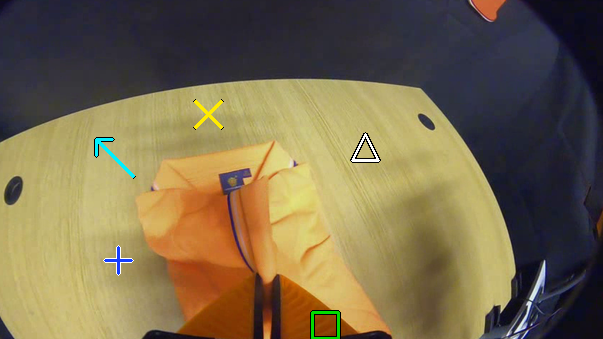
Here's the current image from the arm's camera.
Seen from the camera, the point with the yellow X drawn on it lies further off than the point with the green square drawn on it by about 25.5 centimeters.
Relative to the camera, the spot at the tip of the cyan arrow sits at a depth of 25.6 centimeters.
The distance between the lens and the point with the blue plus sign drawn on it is 18.5 centimeters.
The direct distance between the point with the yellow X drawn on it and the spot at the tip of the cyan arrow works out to 20.0 centimeters.
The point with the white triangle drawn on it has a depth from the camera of 38.1 centimeters.
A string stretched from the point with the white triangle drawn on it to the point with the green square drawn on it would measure 33.8 centimeters.
